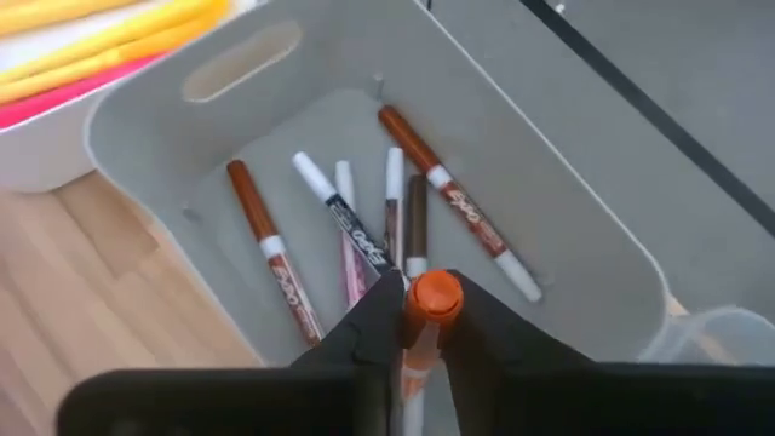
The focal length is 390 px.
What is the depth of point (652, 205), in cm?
118.4
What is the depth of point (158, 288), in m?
0.201
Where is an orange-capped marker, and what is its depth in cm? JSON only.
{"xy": [434, 298], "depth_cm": 9.0}
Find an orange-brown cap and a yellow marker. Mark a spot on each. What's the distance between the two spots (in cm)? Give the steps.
Orange-brown cap: at (400, 128), depth ~ 22.2 cm
Yellow marker: at (167, 40), depth ~ 21.9 cm
Difference across the image ~ 14.0 cm
Depth difference = 22.2 - 21.9 = 0.3 cm
Straight-line distance = sqrt(difference across the image**2 + depth difference**2) = sqrt(14.0**2 + 0.3**2) = 14.0 cm
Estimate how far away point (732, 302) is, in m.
1.144
